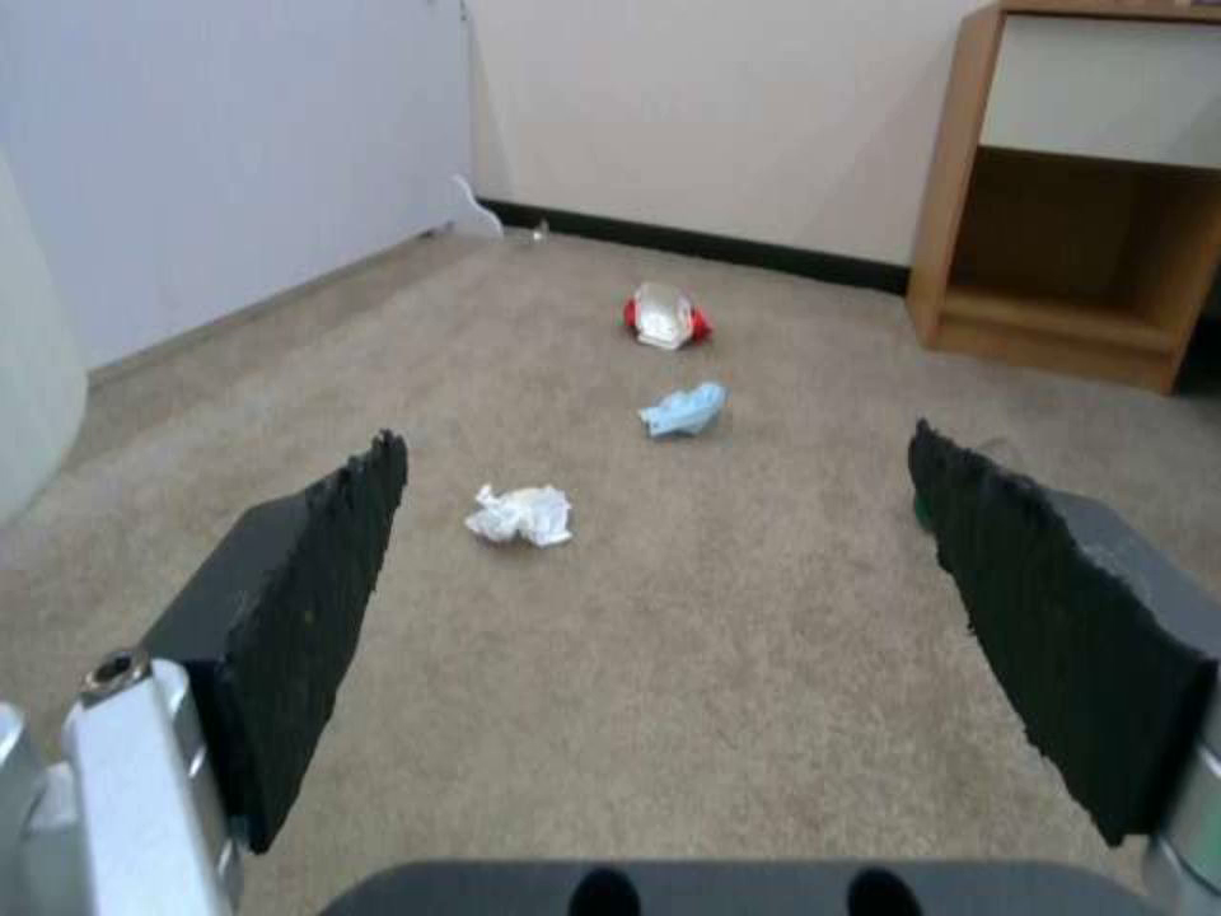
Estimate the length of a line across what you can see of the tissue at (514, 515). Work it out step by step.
True size ≈ 10.5 cm
Opposite edges: (468, 514), (570, 517)
Apparent size = √((570 - 468)² + (517 - 514)²) = 102 px
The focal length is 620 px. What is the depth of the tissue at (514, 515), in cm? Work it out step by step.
Depth = focal length × true size / apparent size = 620 × 10.5 / 102 = 63.8 cm
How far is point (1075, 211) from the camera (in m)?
1.271
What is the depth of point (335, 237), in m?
1.204
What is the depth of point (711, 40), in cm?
139.7
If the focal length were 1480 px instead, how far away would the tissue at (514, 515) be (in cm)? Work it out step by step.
Depth = focal length × true size / apparent size = 1480 × 10.5 / 102 = 152.4 cm
